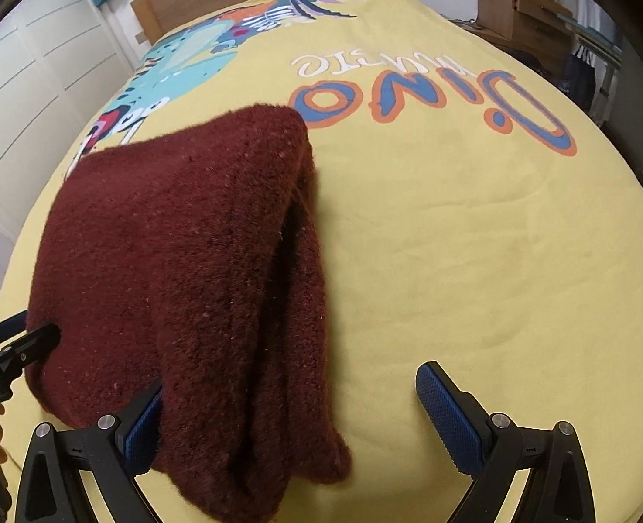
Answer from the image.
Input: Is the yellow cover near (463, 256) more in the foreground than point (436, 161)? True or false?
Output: true
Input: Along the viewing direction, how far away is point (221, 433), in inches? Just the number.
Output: 2.9
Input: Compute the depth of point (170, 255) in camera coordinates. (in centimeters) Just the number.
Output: 9.3
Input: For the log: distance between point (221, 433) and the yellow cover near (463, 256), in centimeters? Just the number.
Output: 15.3
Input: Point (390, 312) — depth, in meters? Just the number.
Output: 0.140
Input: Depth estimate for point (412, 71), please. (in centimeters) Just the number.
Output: 28.0
